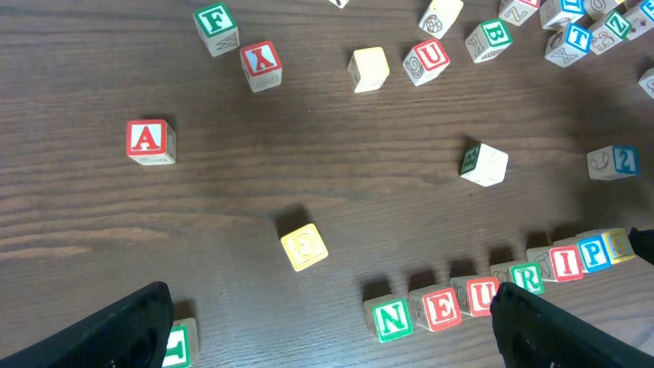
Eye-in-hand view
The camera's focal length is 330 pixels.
<question>If a tag for the gripper must sit beside it facing the green-faced block at (393, 325), should it go on the gripper's left or right side?</question>
<answer>Right</answer>
<question>If the yellow cube at (369, 71) and the blue-faced cube at (568, 44) were accidentally swapped, on which side of the yellow cube at (369, 71) would the blue-faced cube at (568, 44) then be, left or right?</question>
<answer>Left</answer>
<question>Splitting the picture with one vertical line so the yellow cube at (369, 71) and the blue-faced cube at (568, 44) land on different sides, which side gets the blue-faced cube at (568, 44): left or right?</question>
<answer>Right</answer>
